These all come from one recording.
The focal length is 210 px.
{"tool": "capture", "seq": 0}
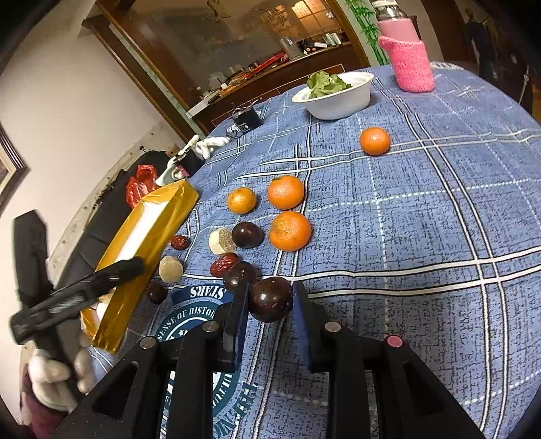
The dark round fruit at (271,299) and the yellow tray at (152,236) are 23.1 centimeters apart.
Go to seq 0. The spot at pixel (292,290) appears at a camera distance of 11.4 centimeters.
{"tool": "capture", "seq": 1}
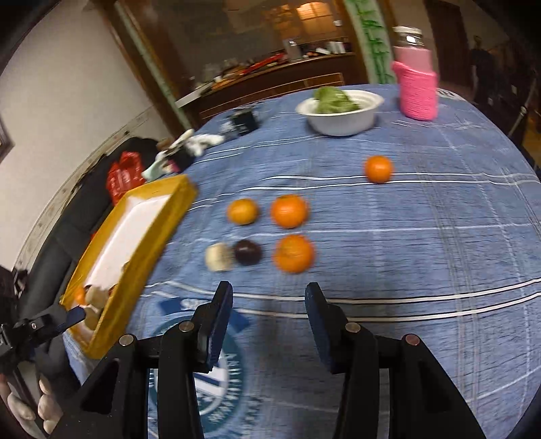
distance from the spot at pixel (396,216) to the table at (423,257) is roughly 5.3 centimeters
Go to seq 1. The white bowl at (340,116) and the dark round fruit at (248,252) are 23.4 centimeters apart.
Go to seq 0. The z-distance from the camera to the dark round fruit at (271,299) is 10.9 centimeters.
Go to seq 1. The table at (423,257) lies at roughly 14.1 centimeters from the camera.
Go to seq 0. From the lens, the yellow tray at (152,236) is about 26.6 centimeters away.
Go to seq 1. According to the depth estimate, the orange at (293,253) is 16.6 centimeters from the camera.
